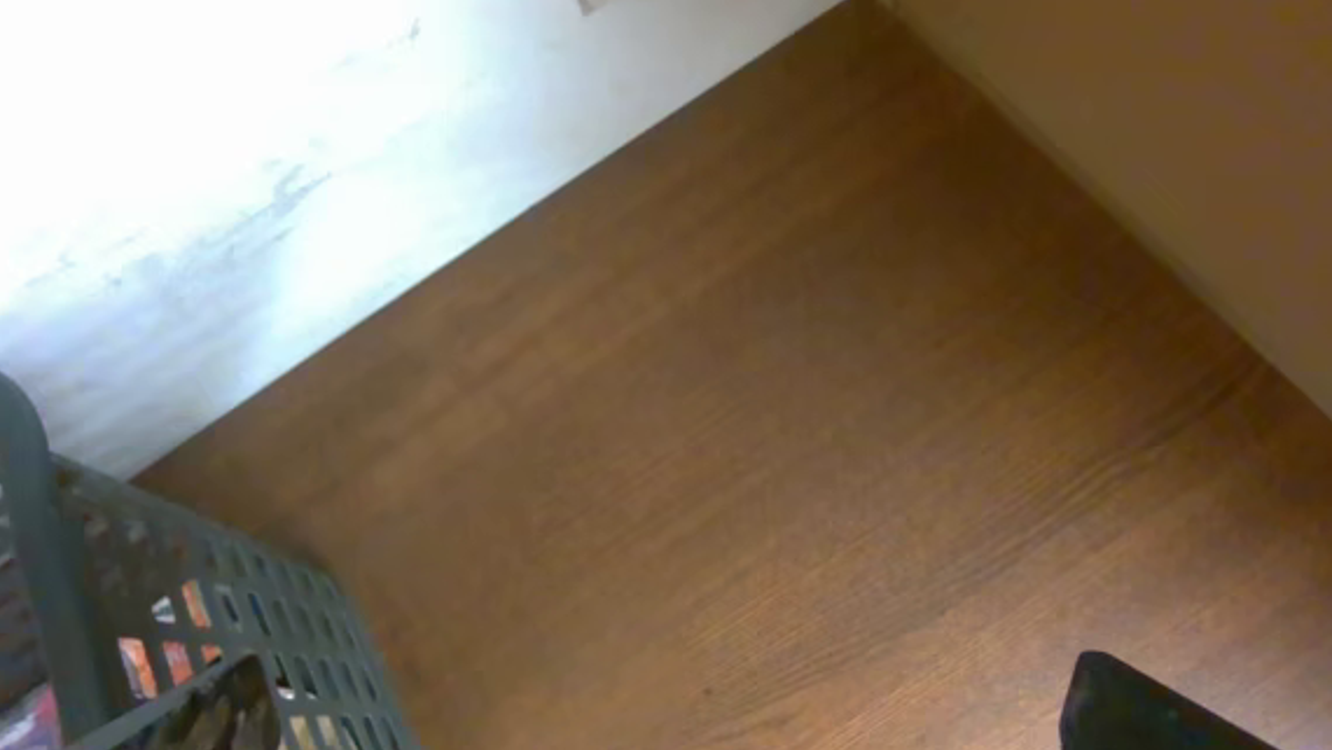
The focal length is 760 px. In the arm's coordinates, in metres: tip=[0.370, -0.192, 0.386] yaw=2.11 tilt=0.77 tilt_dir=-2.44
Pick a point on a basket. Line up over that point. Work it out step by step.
Basket: at (103, 592)
Where the gripper would land: (783, 681)
Gap right in the picture: about -0.247 m
Gap up in the picture: about 0.031 m
Picture right, in the arm's axes = (cos(yaw), sin(yaw)) = (cos(2.11), sin(2.11)) = (-0.513, 0.858)
Picture up, in the arm's axes = (-sin(yaw), cos(yaw)) = (-0.858, -0.513)
Move = gap right * picture right + gap up * picture up = -0.247 * (-0.513, 0.858) + 0.031 * (-0.858, -0.513) = (0.100, -0.228) m
Goal = tip + move = (0.370, -0.192) + (0.100, -0.228) = (0.470, -0.420) m
Distance to move = sqrt(0.100^2 + (-0.228)^2) = 0.249 m
Lined up to begin with (within 0.02 m)? 0.249 >= 0.02, so no
